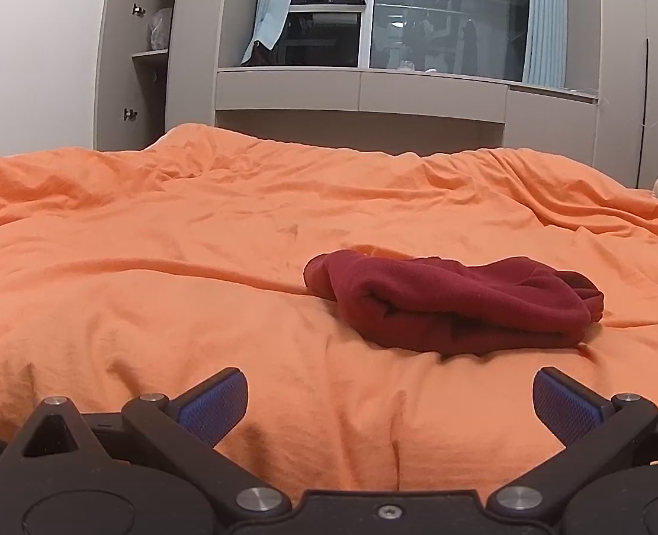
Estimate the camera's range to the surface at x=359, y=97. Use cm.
191.0 centimeters.

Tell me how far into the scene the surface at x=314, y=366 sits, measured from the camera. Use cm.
23.8 centimeters.

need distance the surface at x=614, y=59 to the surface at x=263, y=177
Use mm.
1769 millimeters.

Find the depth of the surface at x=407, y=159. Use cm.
114.7 centimeters.

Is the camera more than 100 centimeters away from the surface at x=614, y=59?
Yep.

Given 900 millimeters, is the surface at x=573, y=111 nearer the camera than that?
Nope.

